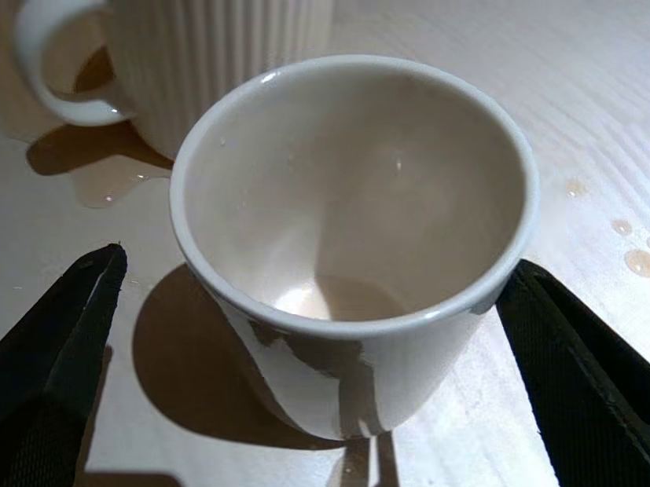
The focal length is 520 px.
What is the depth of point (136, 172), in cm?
24.1
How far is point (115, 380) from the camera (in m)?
0.192
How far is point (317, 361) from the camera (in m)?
0.117
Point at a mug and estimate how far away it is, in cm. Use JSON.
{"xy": [356, 191], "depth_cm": 16.5}
